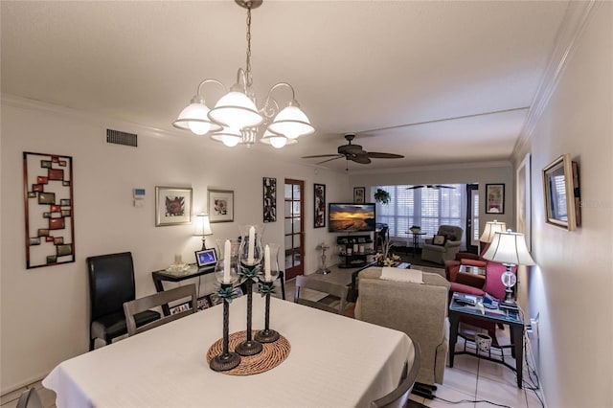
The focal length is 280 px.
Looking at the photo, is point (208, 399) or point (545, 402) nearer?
point (208, 399)

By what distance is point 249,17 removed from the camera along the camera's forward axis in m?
1.27

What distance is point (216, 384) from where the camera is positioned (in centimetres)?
114

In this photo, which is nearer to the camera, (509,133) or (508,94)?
(508,94)

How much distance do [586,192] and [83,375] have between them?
91.0 inches

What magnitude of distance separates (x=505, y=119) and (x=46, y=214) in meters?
4.48

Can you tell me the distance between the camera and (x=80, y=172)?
2645 millimetres

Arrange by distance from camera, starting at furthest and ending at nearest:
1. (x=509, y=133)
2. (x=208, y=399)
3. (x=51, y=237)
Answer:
(x=509, y=133) > (x=51, y=237) > (x=208, y=399)

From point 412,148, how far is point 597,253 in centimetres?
349

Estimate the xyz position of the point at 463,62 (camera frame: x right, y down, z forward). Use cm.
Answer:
(98, -88, 173)

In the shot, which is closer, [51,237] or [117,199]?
[51,237]

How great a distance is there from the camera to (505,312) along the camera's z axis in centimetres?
242

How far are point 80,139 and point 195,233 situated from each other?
1519 millimetres

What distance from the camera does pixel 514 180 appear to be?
219 inches

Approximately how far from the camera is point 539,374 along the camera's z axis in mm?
2281

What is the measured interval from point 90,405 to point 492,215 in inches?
273

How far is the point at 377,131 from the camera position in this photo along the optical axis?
335 cm

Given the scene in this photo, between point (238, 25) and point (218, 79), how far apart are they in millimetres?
649

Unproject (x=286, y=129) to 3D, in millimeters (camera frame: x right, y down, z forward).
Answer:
(-106, -402, 1503)

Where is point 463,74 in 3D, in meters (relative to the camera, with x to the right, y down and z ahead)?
(1.07, -0.88, 1.89)

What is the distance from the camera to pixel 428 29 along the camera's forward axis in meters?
1.39

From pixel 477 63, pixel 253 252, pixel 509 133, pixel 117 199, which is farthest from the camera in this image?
pixel 509 133

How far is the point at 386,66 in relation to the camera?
5.81 feet
